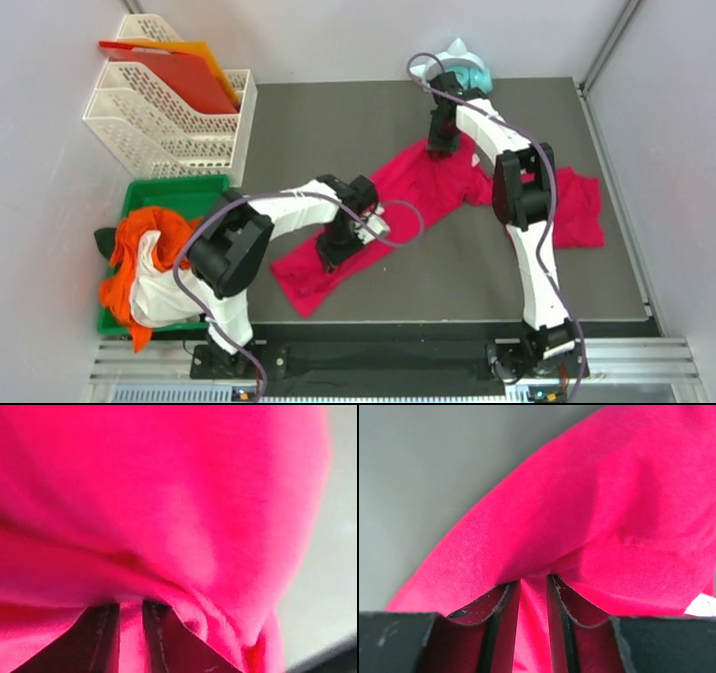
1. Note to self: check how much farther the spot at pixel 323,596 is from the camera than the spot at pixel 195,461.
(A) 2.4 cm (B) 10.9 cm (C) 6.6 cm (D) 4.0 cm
(C)
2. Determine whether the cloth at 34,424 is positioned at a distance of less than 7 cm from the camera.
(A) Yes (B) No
(B)
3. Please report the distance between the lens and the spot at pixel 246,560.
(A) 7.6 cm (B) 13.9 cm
(B)
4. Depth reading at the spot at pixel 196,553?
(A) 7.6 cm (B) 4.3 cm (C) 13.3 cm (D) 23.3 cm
(C)
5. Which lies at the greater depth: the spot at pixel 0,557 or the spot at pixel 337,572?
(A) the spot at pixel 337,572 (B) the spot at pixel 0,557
(A)
